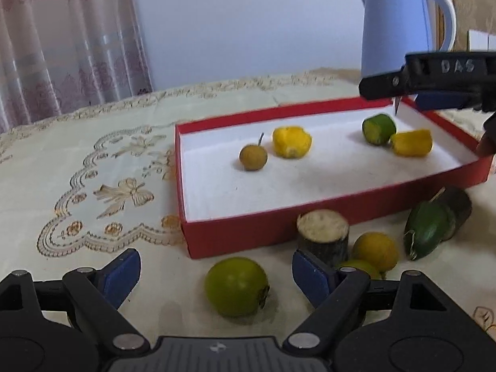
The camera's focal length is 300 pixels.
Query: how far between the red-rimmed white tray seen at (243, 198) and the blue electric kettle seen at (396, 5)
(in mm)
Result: 468 millimeters
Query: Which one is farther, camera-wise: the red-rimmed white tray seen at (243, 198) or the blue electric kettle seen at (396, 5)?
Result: The blue electric kettle
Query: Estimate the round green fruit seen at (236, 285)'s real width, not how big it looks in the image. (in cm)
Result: 3.5 centimeters
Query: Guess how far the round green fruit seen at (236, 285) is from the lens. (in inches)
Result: 6.1 inches
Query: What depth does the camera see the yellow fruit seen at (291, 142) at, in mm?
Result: 301 millimeters
